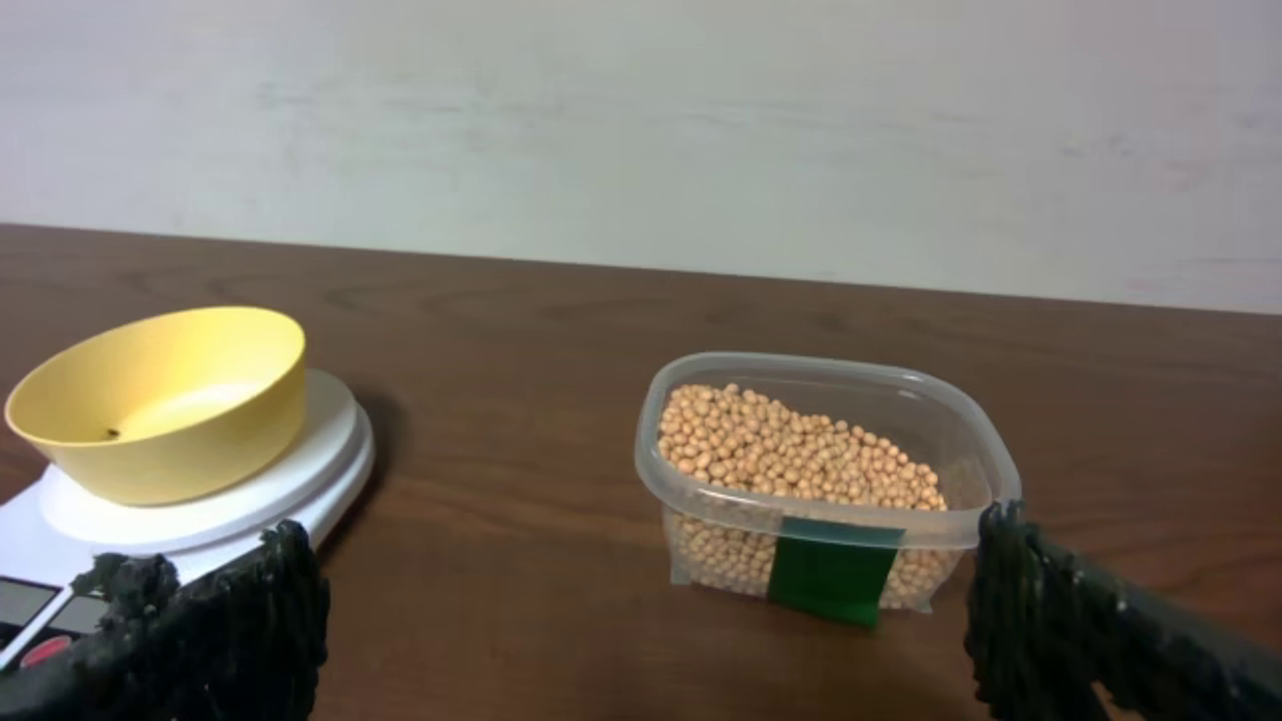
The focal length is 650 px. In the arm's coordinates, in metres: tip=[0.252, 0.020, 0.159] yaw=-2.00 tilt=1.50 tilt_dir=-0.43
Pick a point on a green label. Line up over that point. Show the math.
Green label: at (836, 571)
Where the gripper would land: below the picture
Offset right in the picture ≈ 0.081 m
Offset up in the picture ≈ 0.123 m
Picture right, in the arm's axes = (cos(yaw), sin(yaw)) = (cos(-2.00), sin(-2.00)) = (-0.416, -0.909)
Picture up, in the arm's axes = (-sin(yaw), cos(yaw)) = (0.909, -0.416)
Move = offset right * picture right + offset up * picture up = 0.081 * (-0.416, -0.909) + 0.123 * (0.909, -0.416) = (0.078, -0.125) m
Goal = tip + move = (0.252, 0.020) + (0.078, -0.125) = (0.330, -0.105) m
Distance to move = sqrt(0.078^2 + (-0.125)^2) = 0.147 m
Lined up before the move (within 0.02 m)? 0.147 >= 0.02, so no
